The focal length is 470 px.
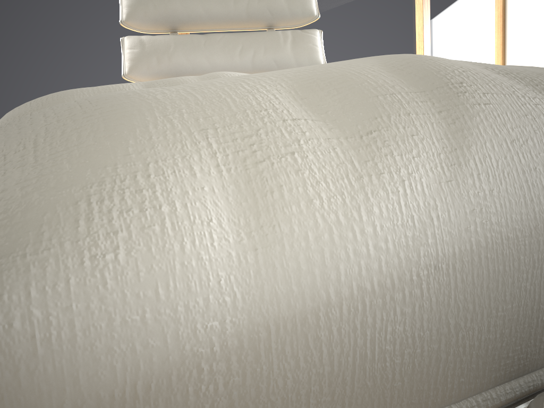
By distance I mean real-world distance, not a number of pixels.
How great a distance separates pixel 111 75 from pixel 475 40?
287 cm

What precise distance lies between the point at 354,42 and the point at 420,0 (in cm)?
72

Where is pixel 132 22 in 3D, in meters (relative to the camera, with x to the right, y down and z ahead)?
(-0.39, -0.46, 1.30)

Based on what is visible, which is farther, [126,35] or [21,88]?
[126,35]

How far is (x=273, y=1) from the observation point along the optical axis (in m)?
1.32

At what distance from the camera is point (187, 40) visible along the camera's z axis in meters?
1.27

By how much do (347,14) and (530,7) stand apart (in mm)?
1879

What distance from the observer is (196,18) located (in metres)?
1.32

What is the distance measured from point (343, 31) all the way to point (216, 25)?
5.99 feet

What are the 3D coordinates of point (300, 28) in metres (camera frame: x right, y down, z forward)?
(0.17, -0.96, 2.81)

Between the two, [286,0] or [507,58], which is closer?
[286,0]

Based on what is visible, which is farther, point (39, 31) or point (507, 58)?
point (507, 58)

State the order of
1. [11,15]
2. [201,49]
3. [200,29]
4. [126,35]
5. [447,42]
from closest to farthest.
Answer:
[201,49] → [200,29] → [11,15] → [126,35] → [447,42]

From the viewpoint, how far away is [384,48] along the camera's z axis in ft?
10.5

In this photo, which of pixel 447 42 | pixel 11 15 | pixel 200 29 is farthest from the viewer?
pixel 447 42

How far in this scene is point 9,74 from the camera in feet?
6.59

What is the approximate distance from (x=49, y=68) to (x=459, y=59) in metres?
2.93

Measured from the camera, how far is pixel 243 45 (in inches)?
50.6

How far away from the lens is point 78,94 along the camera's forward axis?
0.80 feet

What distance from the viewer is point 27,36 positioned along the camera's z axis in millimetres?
2033

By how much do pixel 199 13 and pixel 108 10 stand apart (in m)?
1.11

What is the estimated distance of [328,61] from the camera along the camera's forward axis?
116 inches

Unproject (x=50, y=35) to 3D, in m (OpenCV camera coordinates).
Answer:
(-0.98, -0.68, 2.08)
